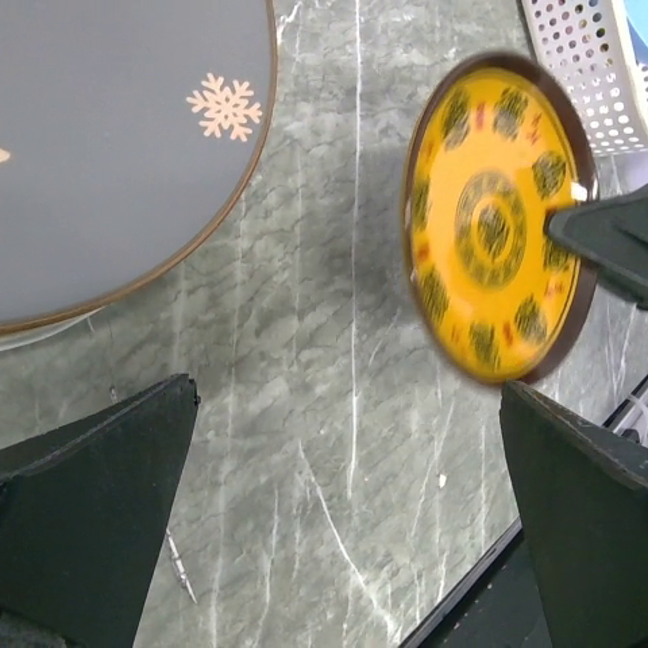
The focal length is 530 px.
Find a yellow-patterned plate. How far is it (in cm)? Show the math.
Location: (500, 155)
Edges: (496, 382), (501, 53)
Span in pixels = sqrt((501 - 496)^2 + (382 - 53)^2) = 329 px
True span ≈ 14.5 cm
Distance from the camera = focal length * true span / span in pixels = 530 * 14.5 / 329 = 23.4 cm
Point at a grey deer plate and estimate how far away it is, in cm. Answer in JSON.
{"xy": [104, 122], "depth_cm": 15.8}
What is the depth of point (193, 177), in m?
0.168
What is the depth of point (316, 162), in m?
0.297
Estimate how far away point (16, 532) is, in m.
0.075
